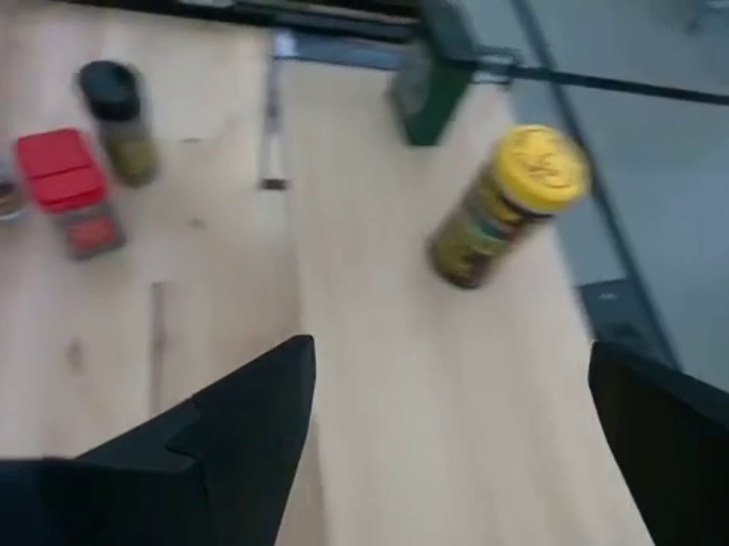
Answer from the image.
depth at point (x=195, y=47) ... 55.7 cm
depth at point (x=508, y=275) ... 33.6 cm
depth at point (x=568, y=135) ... 175.3 cm
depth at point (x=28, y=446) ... 35.9 cm
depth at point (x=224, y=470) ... 6.6 cm
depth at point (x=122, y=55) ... 53.0 cm
